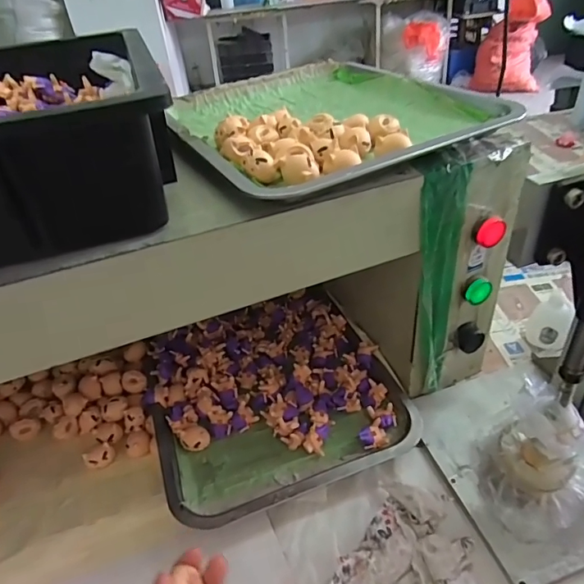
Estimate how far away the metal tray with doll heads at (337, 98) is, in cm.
46.4
